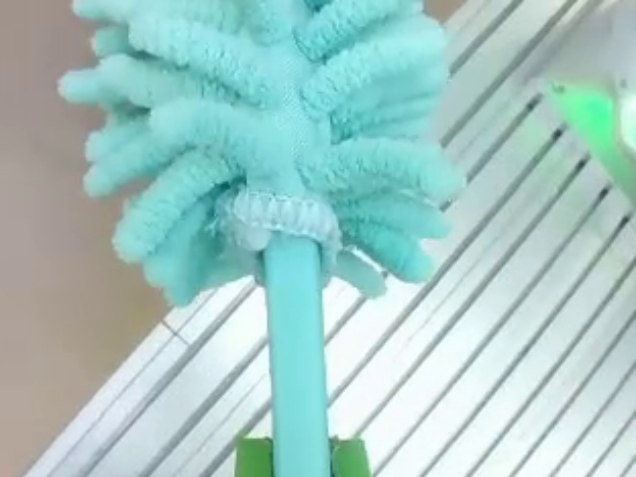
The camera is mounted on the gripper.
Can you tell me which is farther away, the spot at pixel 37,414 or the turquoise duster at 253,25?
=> The spot at pixel 37,414.
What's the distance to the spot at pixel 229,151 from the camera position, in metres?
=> About 0.118 metres.
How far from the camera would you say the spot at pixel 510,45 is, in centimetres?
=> About 51.6 centimetres.
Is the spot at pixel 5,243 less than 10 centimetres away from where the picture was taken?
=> No.
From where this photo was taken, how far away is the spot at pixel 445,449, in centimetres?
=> About 49.5 centimetres.
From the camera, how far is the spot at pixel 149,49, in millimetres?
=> About 118 millimetres.
